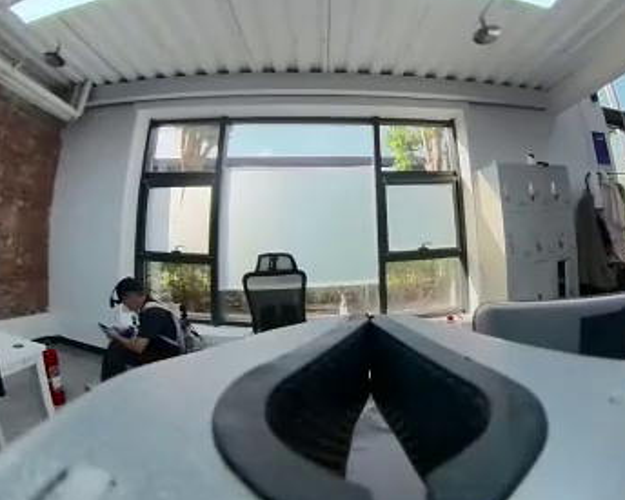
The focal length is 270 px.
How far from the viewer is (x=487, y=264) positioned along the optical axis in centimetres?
219.4

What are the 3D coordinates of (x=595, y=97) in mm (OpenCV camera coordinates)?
(3881, -1911, 2152)

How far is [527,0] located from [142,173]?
144.30 inches

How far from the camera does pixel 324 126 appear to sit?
273.7cm

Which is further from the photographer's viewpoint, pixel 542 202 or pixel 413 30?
pixel 542 202

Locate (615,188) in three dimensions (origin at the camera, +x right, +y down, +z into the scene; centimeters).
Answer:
(318.3, -45.9, 181.2)

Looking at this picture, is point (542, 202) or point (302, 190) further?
point (302, 190)

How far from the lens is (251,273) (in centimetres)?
217.9

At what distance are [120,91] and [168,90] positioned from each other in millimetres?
616

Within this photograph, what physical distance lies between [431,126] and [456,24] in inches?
50.86

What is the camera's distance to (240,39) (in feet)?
5.977

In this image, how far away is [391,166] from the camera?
2695 millimetres

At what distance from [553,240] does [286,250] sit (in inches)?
99.88

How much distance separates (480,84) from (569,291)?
229.6cm

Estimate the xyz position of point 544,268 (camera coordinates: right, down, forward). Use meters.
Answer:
(1.955, 0.262, 1.893)

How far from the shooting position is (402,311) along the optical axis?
2.765m

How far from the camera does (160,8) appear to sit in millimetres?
1414

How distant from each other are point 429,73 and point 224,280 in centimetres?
296.0

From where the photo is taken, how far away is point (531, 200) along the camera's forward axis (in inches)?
74.10

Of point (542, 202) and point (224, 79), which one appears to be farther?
point (224, 79)

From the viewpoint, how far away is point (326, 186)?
2.763m
